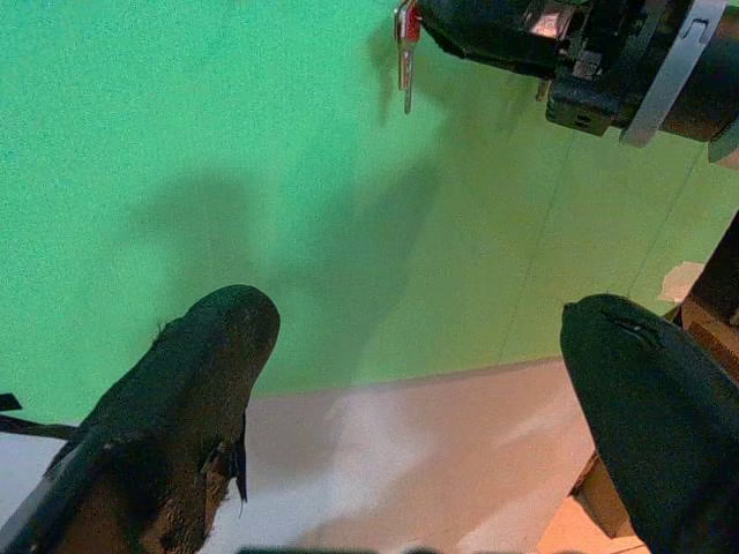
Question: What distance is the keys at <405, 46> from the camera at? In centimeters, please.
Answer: approx. 21.8 centimeters

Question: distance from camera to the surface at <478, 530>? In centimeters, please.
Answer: approx. 59.3 centimeters

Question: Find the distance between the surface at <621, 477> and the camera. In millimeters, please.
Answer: approx. 75 millimeters

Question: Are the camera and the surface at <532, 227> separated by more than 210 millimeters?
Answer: yes

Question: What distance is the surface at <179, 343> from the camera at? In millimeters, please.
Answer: approx. 74 millimeters

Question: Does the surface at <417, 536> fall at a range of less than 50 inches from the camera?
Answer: yes

